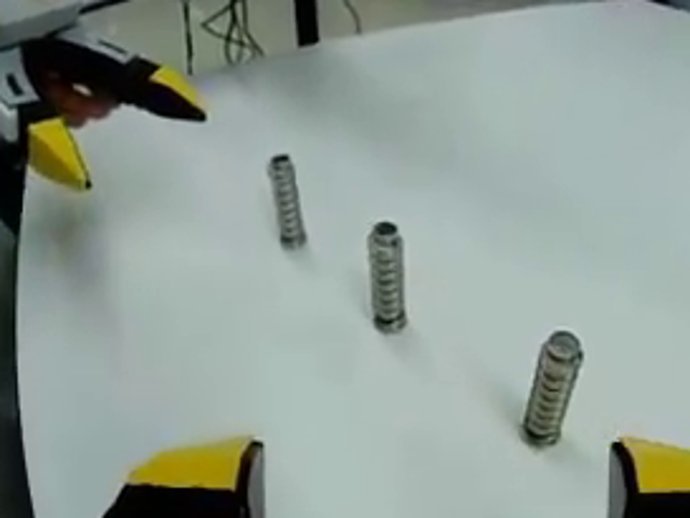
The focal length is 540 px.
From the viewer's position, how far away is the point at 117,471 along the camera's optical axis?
8.31 inches

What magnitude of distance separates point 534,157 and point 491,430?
26.1 centimetres

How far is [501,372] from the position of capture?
9.29 inches

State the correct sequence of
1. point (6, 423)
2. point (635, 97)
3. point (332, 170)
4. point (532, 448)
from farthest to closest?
point (635, 97) > point (332, 170) > point (6, 423) > point (532, 448)

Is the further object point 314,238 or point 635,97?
point 635,97

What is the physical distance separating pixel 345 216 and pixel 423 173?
7.7 centimetres

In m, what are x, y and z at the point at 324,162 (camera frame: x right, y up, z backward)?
(-0.017, 0.076, -0.423)

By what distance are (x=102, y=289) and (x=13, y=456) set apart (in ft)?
0.40

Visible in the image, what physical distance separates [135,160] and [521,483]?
0.42m

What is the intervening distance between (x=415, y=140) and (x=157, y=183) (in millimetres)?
220

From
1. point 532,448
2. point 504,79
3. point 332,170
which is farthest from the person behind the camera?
point 504,79

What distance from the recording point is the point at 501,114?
1.565 feet

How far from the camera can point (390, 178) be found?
39.3cm

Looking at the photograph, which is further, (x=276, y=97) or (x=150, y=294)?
(x=276, y=97)

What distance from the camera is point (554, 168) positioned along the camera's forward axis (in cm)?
38.6

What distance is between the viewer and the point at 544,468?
193 millimetres

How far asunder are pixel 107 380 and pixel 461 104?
0.40 meters

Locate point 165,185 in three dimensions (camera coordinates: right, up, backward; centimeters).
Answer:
(-14.8, 5.7, -41.9)

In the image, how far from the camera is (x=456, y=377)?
0.24 m

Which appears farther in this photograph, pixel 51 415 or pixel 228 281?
pixel 228 281

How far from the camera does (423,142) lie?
1.440ft

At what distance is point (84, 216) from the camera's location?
0.40m

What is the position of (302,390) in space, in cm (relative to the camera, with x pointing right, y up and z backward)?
(-2.1, -6.0, -24.2)
